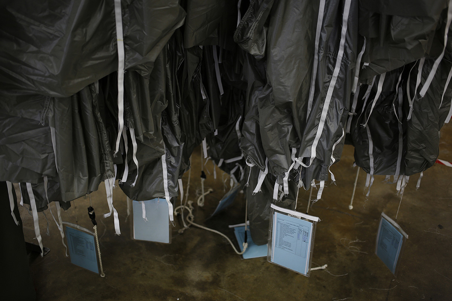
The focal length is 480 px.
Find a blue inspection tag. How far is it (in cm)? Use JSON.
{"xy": [389, 242], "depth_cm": 188.3}
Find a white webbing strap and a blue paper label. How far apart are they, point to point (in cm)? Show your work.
White webbing strap: at (51, 213), depth ≈ 180.8 cm
Blue paper label: at (82, 249), depth ≈ 192.2 cm
Difference across the image ≈ 17.7 cm
Depth difference = 192.2 - 180.8 = 11.4 cm
Straight-line distance = √(difference across the image² + depth difference²) = √(17.7² + 11.4²) = 21.1 cm
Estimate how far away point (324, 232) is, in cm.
245.7
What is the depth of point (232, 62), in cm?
186.4
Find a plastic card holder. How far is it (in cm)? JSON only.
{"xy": [291, 239], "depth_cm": 185.8}
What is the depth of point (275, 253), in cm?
193.3
